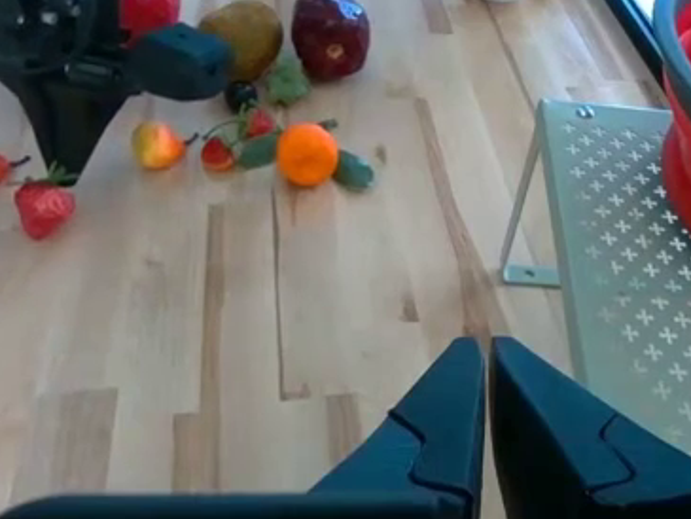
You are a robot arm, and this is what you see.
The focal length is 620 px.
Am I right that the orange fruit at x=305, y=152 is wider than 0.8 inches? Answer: Yes.
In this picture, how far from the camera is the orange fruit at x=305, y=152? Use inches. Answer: Around 16.8 inches.
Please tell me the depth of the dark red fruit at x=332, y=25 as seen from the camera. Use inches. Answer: Around 19.1 inches.
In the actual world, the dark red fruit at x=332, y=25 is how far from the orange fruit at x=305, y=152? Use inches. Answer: Around 5.0 inches.
